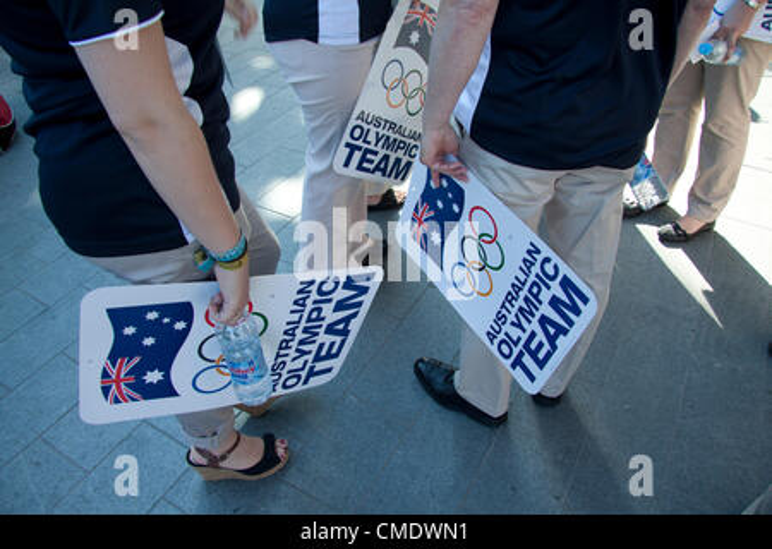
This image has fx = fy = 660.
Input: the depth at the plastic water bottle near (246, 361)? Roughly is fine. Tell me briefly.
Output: Roughly 1.2 m from the viewpoint.
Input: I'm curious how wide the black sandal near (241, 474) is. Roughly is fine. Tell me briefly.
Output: Close to 0.1 m.
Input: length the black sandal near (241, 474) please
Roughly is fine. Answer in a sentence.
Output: My estimate is 0.2 m.
